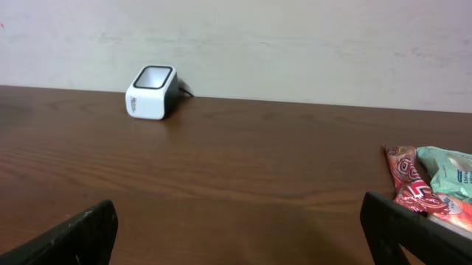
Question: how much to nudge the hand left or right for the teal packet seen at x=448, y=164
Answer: 30.7 cm to the right, more or less.

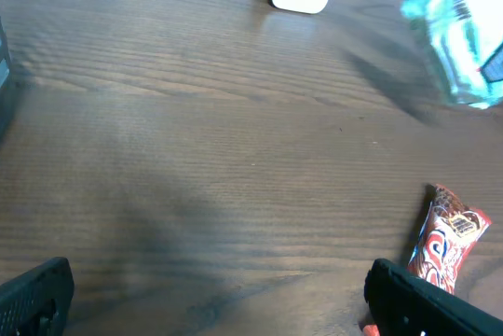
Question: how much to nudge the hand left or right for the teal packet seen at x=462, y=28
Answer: 21.3 cm to the right, more or less.

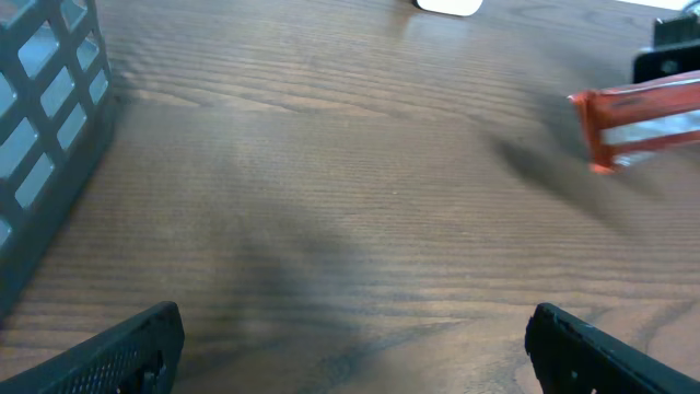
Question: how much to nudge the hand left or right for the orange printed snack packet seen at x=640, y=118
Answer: 17.4 cm to the right, more or less.

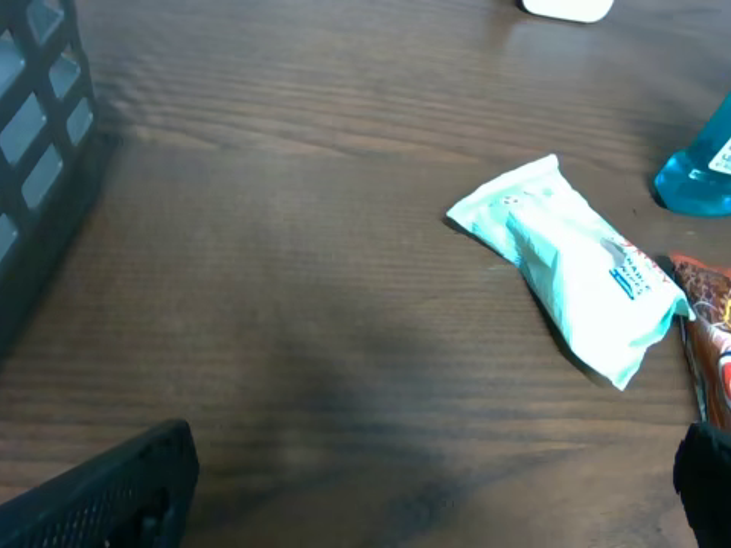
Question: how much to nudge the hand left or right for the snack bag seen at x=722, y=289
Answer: 15.0 cm to the right, more or less.

